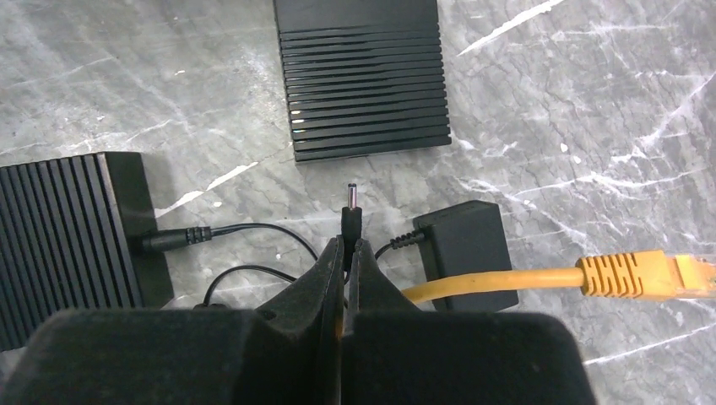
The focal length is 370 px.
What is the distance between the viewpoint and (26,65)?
0.147 m

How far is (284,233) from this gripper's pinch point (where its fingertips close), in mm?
39

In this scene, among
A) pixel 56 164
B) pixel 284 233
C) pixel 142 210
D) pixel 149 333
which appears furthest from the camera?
pixel 284 233

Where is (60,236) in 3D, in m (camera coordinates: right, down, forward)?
(-0.109, 0.013, 0.130)

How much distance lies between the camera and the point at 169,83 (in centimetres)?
15.7

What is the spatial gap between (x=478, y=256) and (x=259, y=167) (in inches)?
4.18

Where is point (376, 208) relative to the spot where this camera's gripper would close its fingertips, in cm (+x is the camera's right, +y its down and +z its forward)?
(1.2, -1.5, 3.0)

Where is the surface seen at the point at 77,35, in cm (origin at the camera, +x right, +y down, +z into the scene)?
(-11.8, -6.8, 14.9)

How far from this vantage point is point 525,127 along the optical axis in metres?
0.189

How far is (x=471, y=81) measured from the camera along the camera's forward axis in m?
0.181

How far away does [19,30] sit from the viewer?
0.477ft

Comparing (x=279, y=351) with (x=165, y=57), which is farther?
(x=165, y=57)

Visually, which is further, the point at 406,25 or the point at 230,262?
the point at 230,262

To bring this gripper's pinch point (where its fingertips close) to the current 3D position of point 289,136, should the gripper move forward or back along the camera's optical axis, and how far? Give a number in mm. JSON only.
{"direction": "forward", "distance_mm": 19}

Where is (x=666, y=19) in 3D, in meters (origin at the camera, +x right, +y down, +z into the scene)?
(0.165, -0.099, 0.198)

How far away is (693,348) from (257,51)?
30.1 cm

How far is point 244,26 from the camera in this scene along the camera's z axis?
16.0 centimetres

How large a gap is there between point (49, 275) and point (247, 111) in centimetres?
9.7

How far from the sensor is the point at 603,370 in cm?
21.2

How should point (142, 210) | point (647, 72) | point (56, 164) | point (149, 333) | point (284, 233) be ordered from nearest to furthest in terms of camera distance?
point (149, 333) → point (56, 164) → point (142, 210) → point (284, 233) → point (647, 72)

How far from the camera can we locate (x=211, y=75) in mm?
160

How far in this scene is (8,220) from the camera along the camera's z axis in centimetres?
12.7

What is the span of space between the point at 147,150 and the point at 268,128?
53mm

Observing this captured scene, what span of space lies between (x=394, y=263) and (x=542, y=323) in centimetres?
15.1

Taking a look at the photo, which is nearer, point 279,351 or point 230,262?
point 279,351

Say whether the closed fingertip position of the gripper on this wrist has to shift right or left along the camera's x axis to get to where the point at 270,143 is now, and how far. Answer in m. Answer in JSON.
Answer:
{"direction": "left", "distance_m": 0.037}

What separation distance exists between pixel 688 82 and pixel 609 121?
5.6 cm
